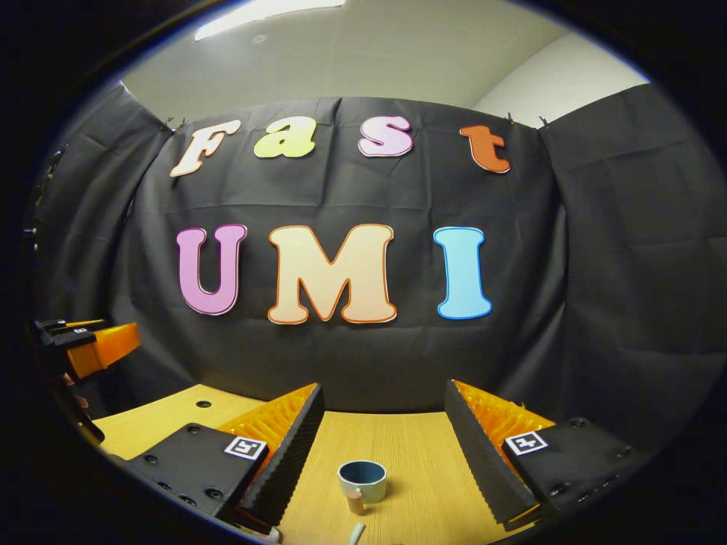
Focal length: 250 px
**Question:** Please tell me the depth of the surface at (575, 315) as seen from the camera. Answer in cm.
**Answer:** The camera is 58.6 centimeters from the surface at (575, 315).

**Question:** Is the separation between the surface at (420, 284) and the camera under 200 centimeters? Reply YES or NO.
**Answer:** YES

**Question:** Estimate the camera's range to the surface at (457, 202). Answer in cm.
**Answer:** Around 73.9 centimeters.

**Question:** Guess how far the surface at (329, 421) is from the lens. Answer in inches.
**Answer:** 22.3 inches.

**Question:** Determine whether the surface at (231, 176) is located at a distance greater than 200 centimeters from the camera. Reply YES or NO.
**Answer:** NO

